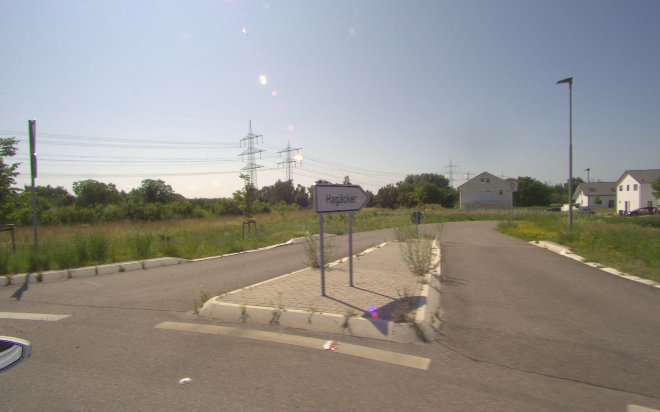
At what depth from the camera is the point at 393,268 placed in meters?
8.28

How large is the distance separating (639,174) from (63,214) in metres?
91.3

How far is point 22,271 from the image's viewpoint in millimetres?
7552

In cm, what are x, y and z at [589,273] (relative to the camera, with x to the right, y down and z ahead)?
(596, 136, 777)

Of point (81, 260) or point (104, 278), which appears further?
point (81, 260)

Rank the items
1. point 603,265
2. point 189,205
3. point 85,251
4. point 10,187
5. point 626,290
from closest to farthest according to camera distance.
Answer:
point 626,290
point 603,265
point 85,251
point 10,187
point 189,205

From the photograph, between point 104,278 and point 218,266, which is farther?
point 218,266

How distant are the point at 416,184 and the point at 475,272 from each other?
110 feet

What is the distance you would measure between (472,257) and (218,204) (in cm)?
5980

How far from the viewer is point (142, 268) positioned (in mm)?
8575

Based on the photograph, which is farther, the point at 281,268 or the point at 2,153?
the point at 2,153

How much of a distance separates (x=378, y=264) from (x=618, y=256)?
20.8 ft

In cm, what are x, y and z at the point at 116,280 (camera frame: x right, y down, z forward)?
(-454, 140, 715)

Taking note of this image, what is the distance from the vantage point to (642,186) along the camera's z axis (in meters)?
59.9

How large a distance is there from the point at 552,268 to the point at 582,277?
125 centimetres

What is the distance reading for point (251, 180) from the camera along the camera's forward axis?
2013 centimetres

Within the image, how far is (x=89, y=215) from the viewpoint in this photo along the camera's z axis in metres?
41.2

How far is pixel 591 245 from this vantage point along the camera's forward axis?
10988mm

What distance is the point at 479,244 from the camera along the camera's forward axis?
14204 mm

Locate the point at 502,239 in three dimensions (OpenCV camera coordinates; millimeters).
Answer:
(8628, 1318, 16910)

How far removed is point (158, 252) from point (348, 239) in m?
8.68

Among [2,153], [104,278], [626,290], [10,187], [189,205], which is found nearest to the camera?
[626,290]

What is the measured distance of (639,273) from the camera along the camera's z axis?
291 inches
